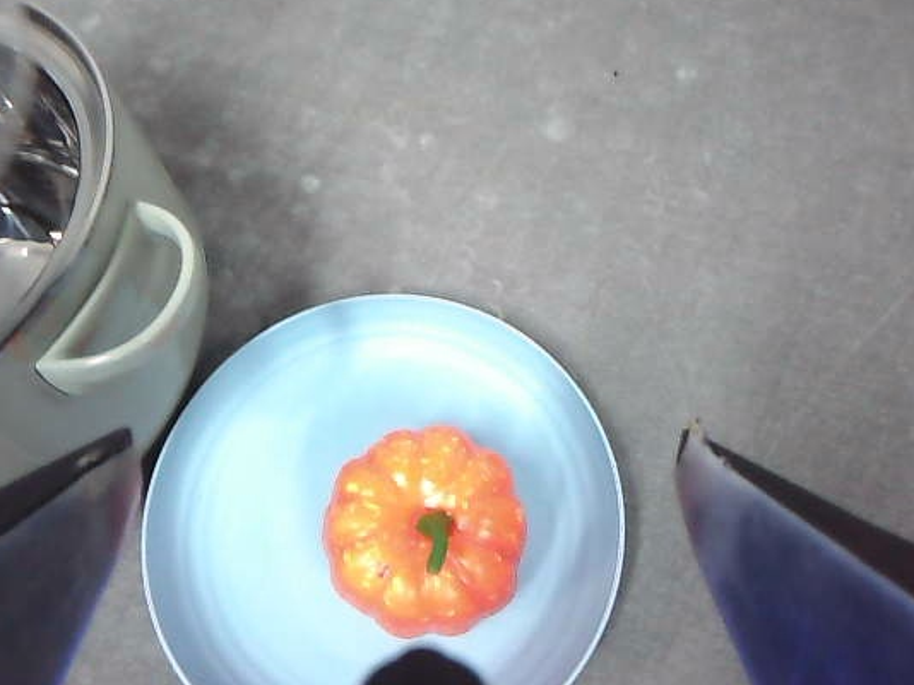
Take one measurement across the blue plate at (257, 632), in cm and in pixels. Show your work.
Actual span: about 15.8 cm
Opposite edges: (383, 295), (383, 661)
Span in the image = 661 - 295 = 366 px
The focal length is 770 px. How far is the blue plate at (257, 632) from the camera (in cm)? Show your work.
Distance = focal length * actual span / span in the image = 770 * 15.8 / 366 = 33.2 cm
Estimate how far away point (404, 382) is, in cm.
36.9
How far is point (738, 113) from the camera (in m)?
0.441
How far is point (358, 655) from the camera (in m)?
0.314
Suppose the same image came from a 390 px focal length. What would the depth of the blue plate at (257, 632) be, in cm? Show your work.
Distance = focal length * actual span / span in the image = 390 * 15.8 / 366 = 16.8 cm
